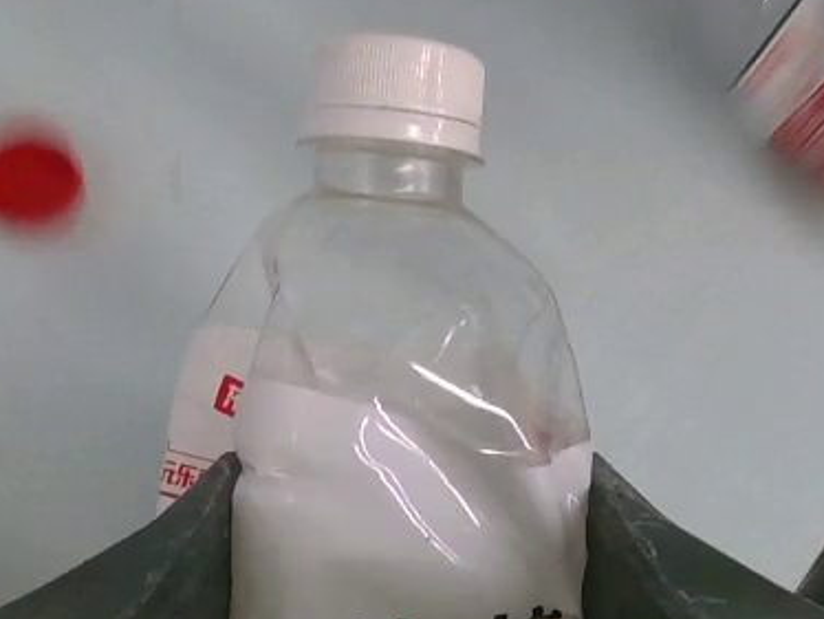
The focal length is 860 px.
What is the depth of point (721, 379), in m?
0.295
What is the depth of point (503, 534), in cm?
12.4
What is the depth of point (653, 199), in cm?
30.1
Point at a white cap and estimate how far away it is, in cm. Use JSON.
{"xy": [388, 87], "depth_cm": 13.5}
